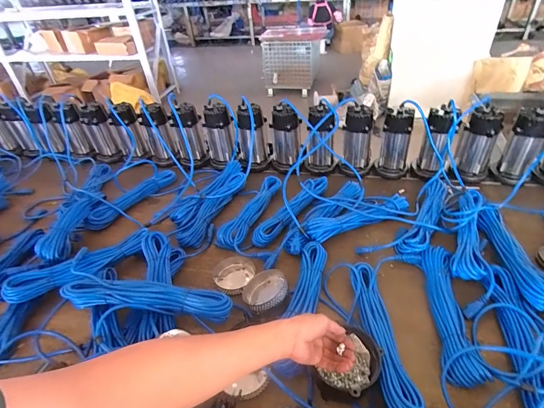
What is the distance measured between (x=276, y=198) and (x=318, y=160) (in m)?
0.254

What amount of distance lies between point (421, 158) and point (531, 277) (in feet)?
1.808

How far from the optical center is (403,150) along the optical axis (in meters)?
1.120

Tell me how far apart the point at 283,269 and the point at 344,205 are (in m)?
0.288

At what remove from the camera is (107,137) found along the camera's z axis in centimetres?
140.4

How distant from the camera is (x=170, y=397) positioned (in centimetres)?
36.3

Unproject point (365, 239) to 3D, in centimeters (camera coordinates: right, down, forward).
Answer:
(27.3, 10.3, 94.1)

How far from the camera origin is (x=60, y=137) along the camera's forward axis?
4.737ft

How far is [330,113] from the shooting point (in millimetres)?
1018

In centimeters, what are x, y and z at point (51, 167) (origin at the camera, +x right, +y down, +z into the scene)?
(-94.6, -15.7, 145.2)

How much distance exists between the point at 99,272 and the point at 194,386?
0.604m

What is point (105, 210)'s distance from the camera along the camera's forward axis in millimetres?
1090

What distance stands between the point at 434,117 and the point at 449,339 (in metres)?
0.714

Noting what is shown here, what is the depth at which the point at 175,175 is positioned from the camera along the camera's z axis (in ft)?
4.171

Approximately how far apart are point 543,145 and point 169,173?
49.47 inches

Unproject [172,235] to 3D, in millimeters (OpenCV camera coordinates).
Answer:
(-290, 94, 969)

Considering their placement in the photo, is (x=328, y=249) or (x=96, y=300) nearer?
(x=96, y=300)

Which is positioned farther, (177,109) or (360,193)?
(177,109)

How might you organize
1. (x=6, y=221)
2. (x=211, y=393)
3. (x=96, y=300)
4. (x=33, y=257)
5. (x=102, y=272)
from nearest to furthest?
(x=211, y=393) < (x=96, y=300) < (x=102, y=272) < (x=33, y=257) < (x=6, y=221)

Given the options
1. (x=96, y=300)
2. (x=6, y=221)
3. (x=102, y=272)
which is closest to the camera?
(x=96, y=300)

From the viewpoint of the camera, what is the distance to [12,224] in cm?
116.5

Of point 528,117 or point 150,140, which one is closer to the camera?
point 528,117

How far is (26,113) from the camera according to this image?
4.583 ft
